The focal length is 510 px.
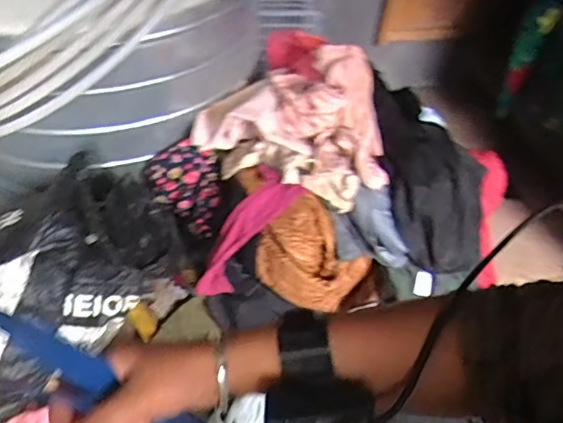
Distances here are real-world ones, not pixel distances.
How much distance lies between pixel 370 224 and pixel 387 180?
100mm

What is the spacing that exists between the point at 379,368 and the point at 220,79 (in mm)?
1129

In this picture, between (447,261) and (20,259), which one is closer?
(20,259)

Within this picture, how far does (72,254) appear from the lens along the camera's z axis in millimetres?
952

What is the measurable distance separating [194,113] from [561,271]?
1.297 meters

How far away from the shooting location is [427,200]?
106.6 centimetres

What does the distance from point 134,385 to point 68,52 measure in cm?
88.8

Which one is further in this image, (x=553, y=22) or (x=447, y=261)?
(x=553, y=22)

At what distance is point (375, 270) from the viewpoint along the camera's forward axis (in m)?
1.145

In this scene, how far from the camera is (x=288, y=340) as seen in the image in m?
0.335

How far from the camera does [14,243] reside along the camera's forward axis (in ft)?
3.249

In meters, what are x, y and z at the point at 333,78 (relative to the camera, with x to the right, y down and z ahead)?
(0.120, -0.309, 1.226)

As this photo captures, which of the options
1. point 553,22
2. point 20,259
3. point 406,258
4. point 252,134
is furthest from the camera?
point 553,22

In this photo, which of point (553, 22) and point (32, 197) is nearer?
point (32, 197)

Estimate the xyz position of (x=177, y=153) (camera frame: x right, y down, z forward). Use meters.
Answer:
(-0.248, -0.136, 1.204)

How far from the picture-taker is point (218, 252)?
3.631 ft

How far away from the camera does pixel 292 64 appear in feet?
4.537

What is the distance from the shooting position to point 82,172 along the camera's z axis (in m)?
1.010

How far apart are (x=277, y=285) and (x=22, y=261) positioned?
0.516 meters

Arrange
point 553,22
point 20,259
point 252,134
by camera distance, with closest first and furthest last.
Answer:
point 20,259
point 252,134
point 553,22

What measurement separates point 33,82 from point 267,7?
3.145ft

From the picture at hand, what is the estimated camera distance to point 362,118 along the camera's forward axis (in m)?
1.170

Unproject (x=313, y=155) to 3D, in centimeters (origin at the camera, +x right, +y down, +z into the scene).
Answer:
(6.6, -11.8, 111.5)
